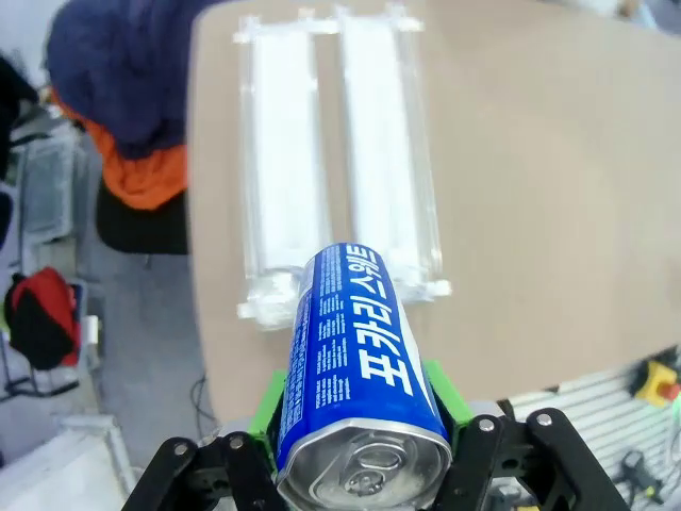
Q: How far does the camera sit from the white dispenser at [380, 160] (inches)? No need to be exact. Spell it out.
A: Eighteen inches.
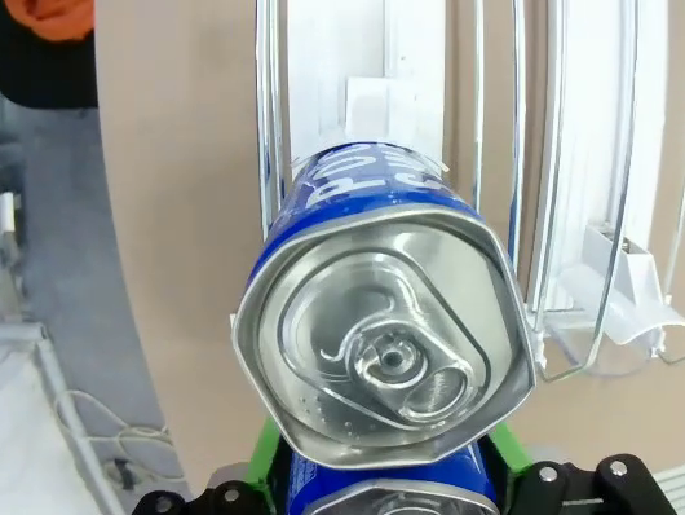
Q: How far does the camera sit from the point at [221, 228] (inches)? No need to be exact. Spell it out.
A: Eight inches.
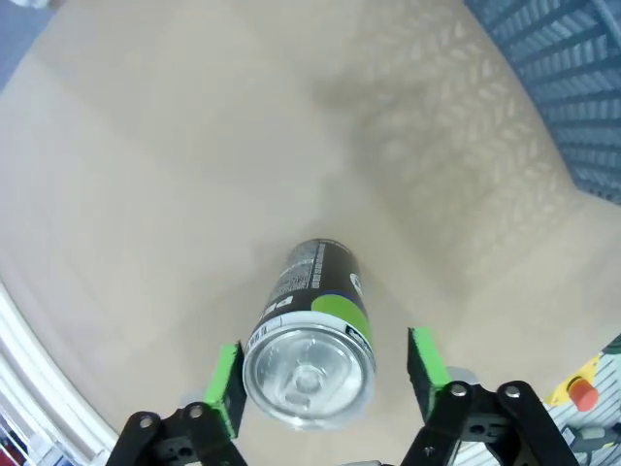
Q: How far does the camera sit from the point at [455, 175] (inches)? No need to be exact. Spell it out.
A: Nine inches.
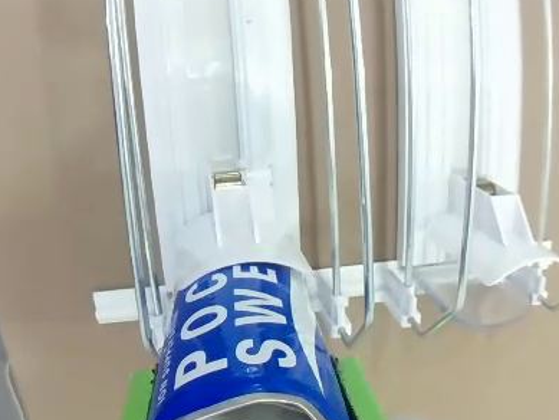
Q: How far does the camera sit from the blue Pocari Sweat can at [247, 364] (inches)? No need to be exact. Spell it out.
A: Four inches.
